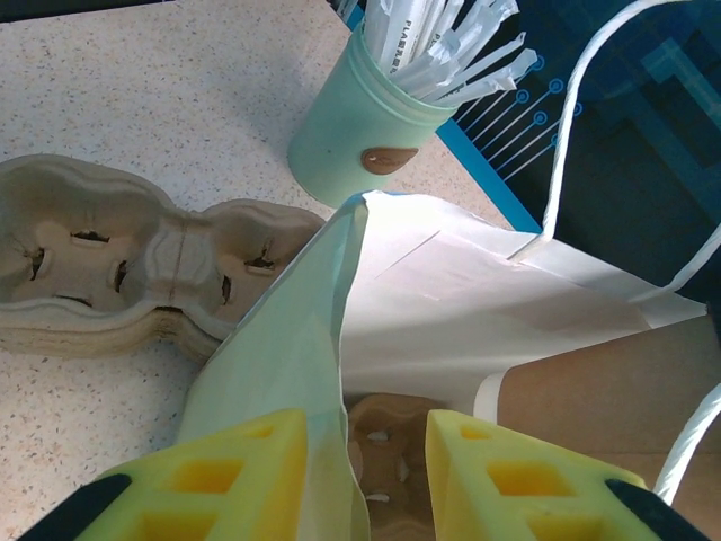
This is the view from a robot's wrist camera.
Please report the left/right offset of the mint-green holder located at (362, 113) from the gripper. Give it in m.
left 0.006 meters

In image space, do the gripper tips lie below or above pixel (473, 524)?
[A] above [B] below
A

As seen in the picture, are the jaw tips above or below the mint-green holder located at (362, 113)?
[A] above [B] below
B

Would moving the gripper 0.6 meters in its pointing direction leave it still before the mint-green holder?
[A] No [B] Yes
A

